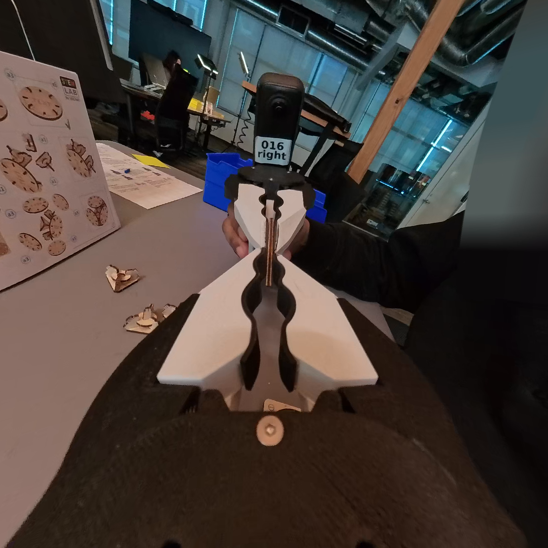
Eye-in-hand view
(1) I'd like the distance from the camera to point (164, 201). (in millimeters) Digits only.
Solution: 455
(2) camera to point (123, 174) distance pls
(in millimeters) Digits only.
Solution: 481
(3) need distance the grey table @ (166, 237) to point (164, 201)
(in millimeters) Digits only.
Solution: 141
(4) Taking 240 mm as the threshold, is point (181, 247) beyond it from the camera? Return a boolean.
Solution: true
